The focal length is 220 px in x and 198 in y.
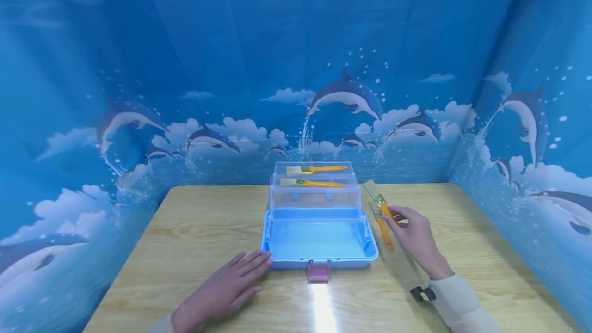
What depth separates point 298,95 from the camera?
0.55 meters

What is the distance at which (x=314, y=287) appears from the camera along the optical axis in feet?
1.66

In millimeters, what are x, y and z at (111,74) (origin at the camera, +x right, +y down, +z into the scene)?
(-417, -230, 495)

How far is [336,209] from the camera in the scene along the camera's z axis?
0.60 metres

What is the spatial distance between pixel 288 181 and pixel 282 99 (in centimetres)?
24.2

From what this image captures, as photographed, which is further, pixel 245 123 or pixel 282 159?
pixel 282 159

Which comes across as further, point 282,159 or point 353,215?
point 282,159

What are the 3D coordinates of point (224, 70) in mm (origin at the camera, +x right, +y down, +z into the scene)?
(-167, -247, 508)

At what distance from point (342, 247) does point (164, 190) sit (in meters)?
0.60

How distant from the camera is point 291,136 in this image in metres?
0.64

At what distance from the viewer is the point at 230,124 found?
0.60 metres

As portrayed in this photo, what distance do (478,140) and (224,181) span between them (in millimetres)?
812

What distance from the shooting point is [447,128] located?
2.054ft

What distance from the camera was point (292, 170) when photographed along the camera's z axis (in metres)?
0.65

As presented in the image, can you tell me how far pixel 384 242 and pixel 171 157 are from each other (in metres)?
0.69

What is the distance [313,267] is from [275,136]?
388 mm

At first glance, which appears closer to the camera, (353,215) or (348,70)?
(348,70)

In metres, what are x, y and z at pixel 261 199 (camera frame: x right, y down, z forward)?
(-0.115, 0.118, 0.717)

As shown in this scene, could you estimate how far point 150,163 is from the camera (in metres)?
0.67

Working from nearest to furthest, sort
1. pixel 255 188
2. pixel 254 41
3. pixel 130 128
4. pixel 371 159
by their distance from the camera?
pixel 254 41
pixel 130 128
pixel 371 159
pixel 255 188

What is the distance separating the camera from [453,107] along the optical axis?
58.1 cm

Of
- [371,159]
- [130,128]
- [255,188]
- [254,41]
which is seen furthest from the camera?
[255,188]

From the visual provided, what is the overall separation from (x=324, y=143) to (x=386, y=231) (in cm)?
32.6
